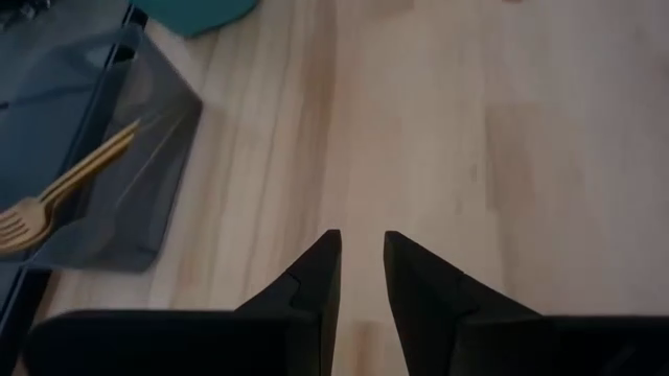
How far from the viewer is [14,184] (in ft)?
0.978

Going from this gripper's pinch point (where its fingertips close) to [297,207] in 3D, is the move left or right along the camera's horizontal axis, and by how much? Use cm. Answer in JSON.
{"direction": "left", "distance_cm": 3.9}

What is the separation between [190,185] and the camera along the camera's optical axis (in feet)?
0.963

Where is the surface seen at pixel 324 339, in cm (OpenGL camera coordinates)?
(-0.2, -3.0, -6.7)

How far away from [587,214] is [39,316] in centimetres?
43.1

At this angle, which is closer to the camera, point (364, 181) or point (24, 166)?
point (364, 181)

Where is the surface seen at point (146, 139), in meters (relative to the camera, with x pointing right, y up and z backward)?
(-0.151, 0.041, -0.267)

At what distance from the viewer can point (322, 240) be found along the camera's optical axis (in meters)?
0.095

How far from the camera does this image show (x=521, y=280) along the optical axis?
17.9cm

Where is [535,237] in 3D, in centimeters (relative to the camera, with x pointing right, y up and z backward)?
(10.9, -2.5, -18.4)

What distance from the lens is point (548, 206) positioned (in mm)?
187

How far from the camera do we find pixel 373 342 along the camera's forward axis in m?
0.194

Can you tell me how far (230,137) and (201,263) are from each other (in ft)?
0.364

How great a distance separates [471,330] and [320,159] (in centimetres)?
20.9

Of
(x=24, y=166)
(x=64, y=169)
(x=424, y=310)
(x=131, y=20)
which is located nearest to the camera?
(x=424, y=310)

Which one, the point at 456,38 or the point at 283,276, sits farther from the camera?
the point at 456,38

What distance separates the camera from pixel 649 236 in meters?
0.166

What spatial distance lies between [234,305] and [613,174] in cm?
24.4

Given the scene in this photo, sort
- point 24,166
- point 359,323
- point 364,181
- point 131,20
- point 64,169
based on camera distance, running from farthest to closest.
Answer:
point 131,20, point 64,169, point 24,166, point 364,181, point 359,323

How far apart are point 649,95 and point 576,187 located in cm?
6.8

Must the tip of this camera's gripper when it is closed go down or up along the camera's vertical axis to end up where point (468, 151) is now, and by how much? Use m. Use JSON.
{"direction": "up", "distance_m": 0.044}

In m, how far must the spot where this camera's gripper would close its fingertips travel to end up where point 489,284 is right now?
0.109

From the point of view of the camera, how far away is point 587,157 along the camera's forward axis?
0.621 feet

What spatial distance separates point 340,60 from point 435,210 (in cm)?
15.6

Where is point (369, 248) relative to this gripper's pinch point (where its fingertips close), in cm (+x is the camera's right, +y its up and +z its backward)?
(1.1, -1.7, -10.6)

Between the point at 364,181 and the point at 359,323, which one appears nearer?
the point at 359,323

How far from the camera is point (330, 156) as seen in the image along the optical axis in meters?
0.252
